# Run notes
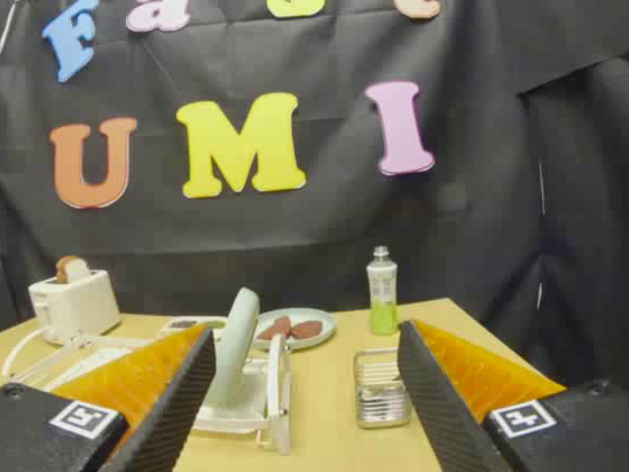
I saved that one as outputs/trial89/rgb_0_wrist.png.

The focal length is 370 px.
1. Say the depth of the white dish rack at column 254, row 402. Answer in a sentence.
The camera's distance to the white dish rack at column 254, row 402 comes out to 19.2 inches.
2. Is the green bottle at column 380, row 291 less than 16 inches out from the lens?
No.
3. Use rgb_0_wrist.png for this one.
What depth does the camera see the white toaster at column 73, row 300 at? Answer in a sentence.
The depth at the white toaster at column 73, row 300 is 27.2 inches.
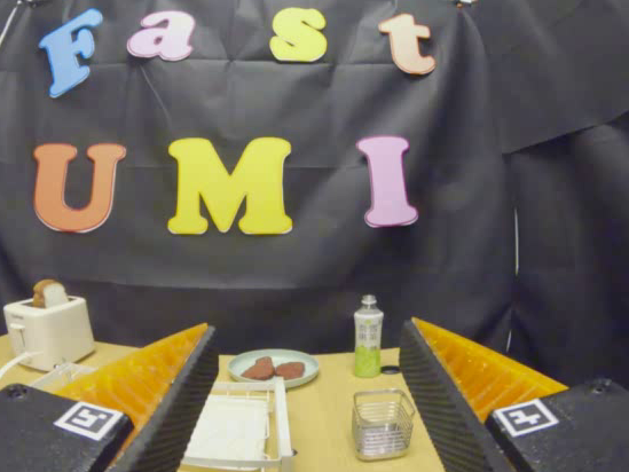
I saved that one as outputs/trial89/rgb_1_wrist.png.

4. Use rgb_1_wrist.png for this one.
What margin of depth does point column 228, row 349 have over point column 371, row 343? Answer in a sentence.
The range offset of point column 228, row 349 beyond point column 371, row 343 is 9.7 inches.
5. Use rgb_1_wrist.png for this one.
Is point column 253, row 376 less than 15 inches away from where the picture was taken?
No.
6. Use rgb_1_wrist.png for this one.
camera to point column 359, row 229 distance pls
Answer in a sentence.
Looking through the camera, point column 359, row 229 is about 40.5 inches away.
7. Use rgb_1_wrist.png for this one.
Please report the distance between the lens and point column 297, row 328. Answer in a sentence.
As far as I can tell, point column 297, row 328 is 39.6 inches from the camera.
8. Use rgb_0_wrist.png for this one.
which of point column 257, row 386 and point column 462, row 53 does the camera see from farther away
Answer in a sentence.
From the camera's viewpoint, the farther of point column 257, row 386 and point column 462, row 53 is point column 462, row 53.
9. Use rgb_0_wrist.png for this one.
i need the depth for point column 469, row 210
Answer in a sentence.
In camera coordinates, point column 469, row 210 has a depth of 41.2 inches.
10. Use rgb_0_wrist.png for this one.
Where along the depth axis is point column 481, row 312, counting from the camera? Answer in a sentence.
The estimated depth of point column 481, row 312 from the camera is 42.2 inches.
